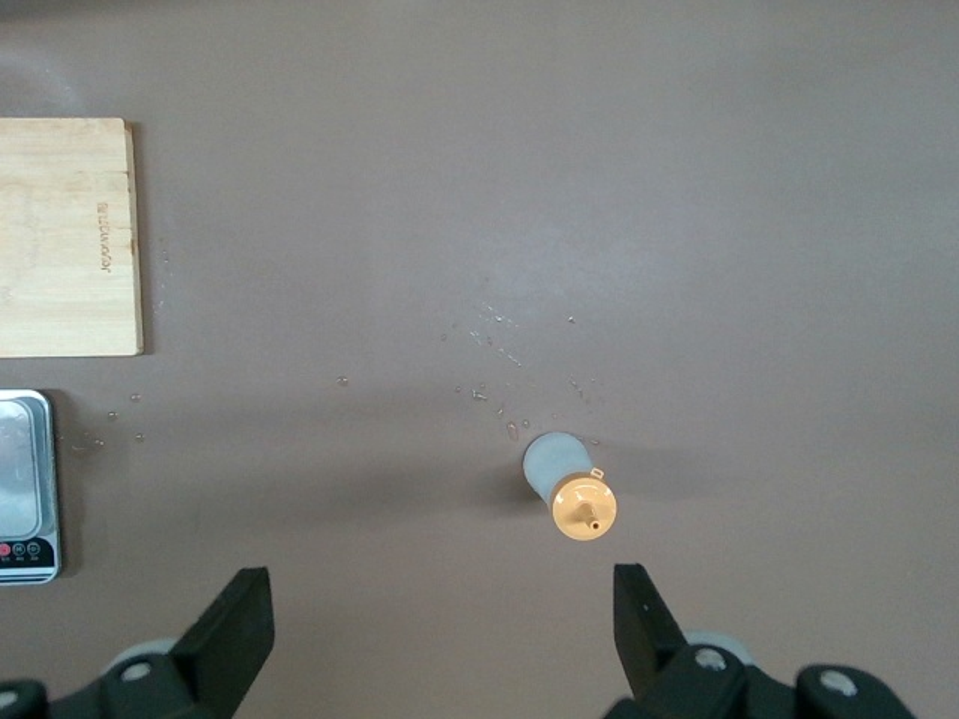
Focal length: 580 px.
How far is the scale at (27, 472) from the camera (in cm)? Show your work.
Real size: about 20.2 cm
Edge pixels: (30, 391), (30, 583)
Size in pixels = 583 - 391 = 192 px
Depth = focal length * real size / size in pixels = 580 * 20.2 / 192 = 61.0 cm
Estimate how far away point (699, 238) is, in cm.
62.1
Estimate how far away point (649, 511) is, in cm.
64.0
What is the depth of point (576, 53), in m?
0.604
